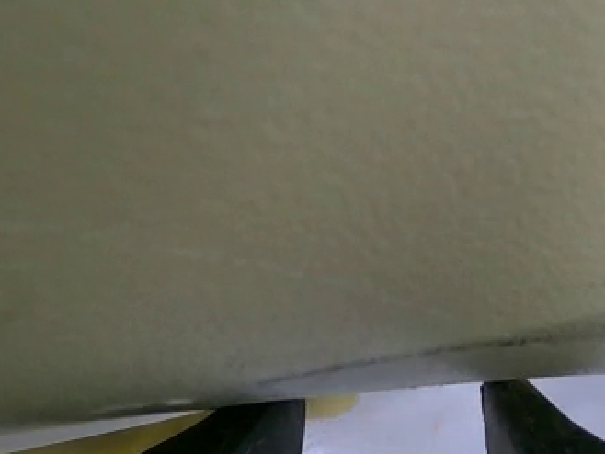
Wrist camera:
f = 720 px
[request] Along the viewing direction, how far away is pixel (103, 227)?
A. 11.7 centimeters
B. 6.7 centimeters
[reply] B
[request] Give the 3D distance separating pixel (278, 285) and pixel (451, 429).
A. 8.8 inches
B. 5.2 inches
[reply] A
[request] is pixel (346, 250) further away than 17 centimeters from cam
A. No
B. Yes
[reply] A
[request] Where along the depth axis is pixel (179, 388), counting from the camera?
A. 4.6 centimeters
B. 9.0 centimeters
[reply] B
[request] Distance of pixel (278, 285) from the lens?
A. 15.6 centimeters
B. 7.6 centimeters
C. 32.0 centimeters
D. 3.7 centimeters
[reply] B
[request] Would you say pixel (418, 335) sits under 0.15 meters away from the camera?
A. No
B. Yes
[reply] B
